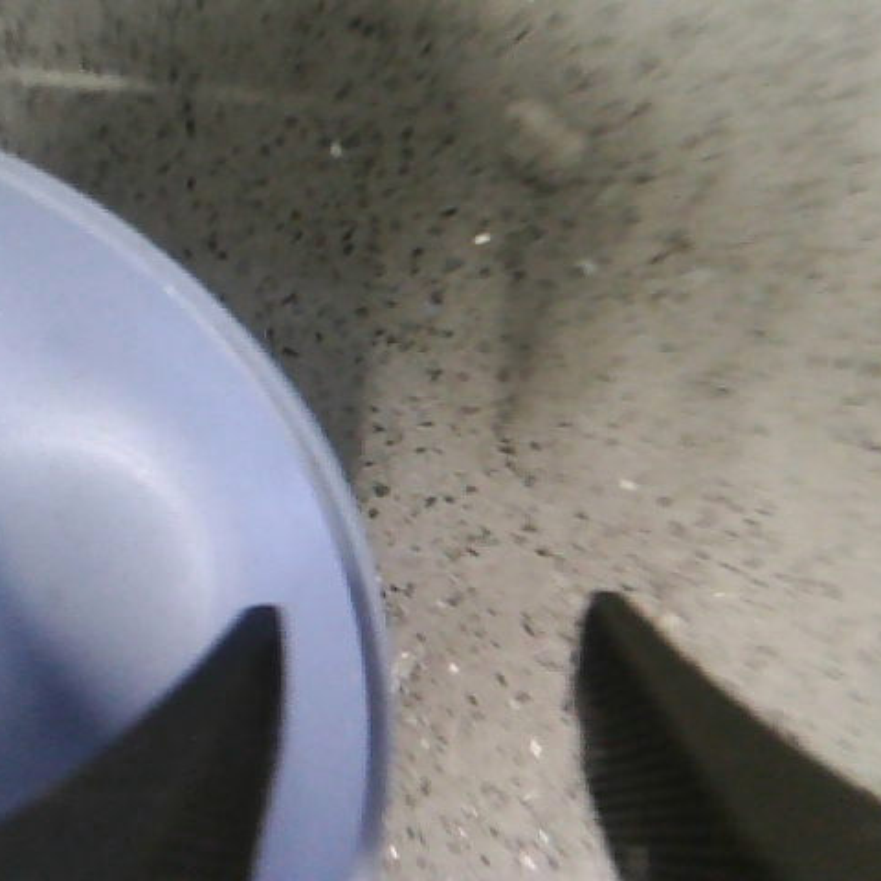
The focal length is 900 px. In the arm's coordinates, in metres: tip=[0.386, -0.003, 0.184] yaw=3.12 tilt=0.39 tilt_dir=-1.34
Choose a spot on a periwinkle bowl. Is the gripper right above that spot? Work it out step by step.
Periwinkle bowl: pixel (48, 514)
Spot straight below the gripper: (470, 587)
Offset right in the picture ≈ -0.079 m
Offset up in the picture ≈ 0.017 m
Picture right, in the arm's axes = (cos(yaw), sin(yaw)) = (cos(3.12), sin(3.12)) = (-1.000, 0.022)
Picture up, in the arm's axes = (-sin(yaw), cos(yaw)) = (-0.022, -1.000)
Move = offset right × picture right + offset up × picture up = -0.079 × (-1.000, 0.022) + 0.017 × (-0.022, -1.000) = (0.079, -0.019) m
Goal = tip + move = (0.386, -0.003) + (0.079, -0.019) = (0.465, -0.022) m
Distance to move = √(0.079² + (-0.019)²) = 0.081 m
Lined up (within 0.02 m)? 0.081 ≥ 0.02, so no
